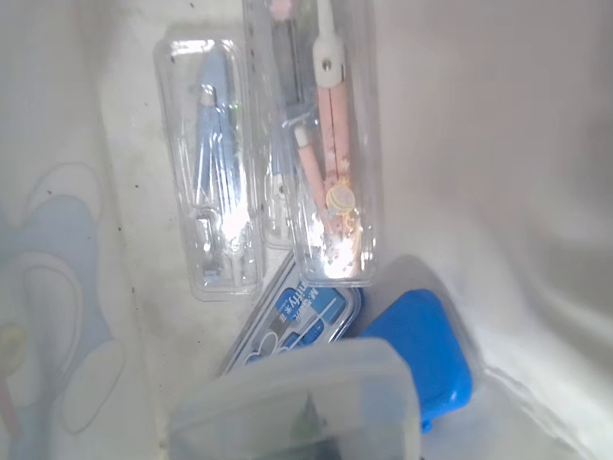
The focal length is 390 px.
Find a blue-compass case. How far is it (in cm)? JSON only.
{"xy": [214, 175], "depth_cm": 20.7}
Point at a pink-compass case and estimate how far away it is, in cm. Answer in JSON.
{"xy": [317, 114], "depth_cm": 18.0}
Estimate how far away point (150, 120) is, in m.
0.195
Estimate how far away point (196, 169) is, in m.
0.206
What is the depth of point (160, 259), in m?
0.231
